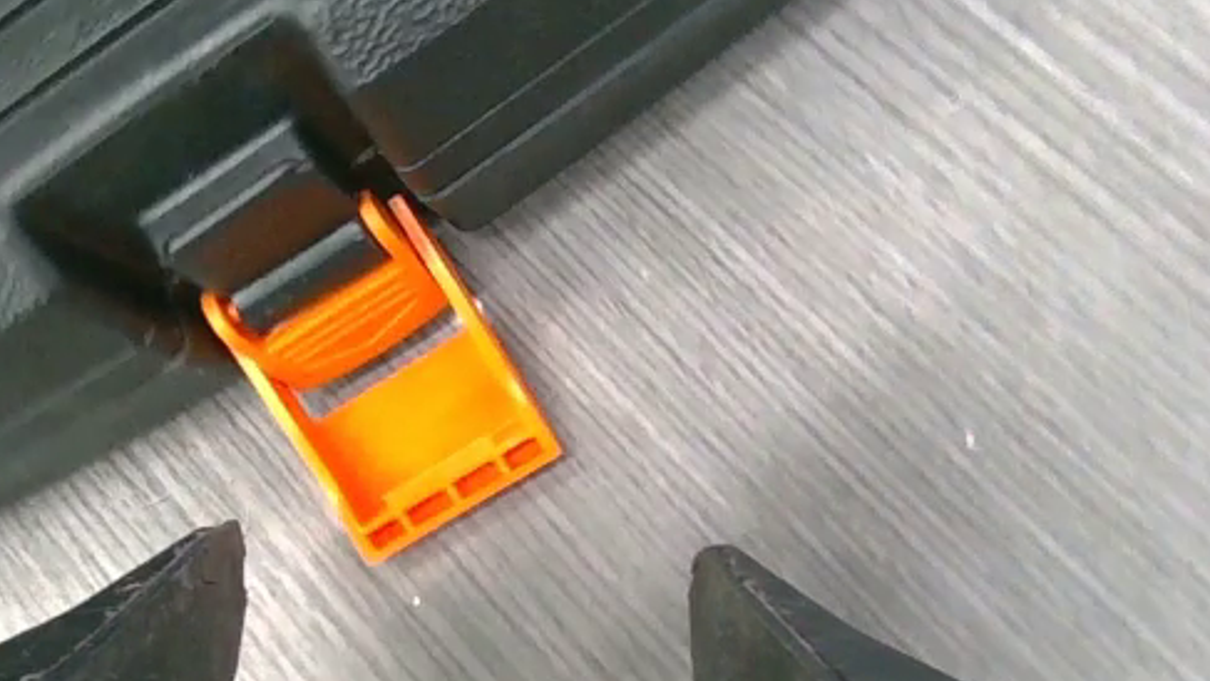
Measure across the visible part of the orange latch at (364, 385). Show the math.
Real size ≈ 3.6 cm
Opposite edges: (289, 433), (481, 314)
Apparent size = sqrt((481 - 289)^2 + (433 - 314)^2) = 226 px
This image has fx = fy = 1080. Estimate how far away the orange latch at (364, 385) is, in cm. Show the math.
Depth = focal length * real size / apparent size = 1080 * 3.6 / 226 = 17.2 cm
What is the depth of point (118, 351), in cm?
15.4
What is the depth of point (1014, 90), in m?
0.169
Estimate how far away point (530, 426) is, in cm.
17.0
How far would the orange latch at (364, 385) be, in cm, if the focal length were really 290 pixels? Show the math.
Depth = focal length * real size / apparent size = 290 * 3.6 / 226 = 4.6 cm
